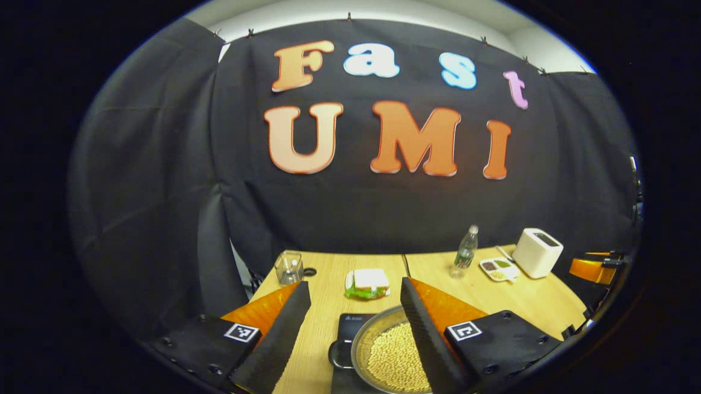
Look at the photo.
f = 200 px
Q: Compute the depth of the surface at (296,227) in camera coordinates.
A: 85.1 centimetres
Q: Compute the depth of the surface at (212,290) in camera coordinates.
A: 59.5 centimetres
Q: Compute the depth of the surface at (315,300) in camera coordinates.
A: 48.8 centimetres
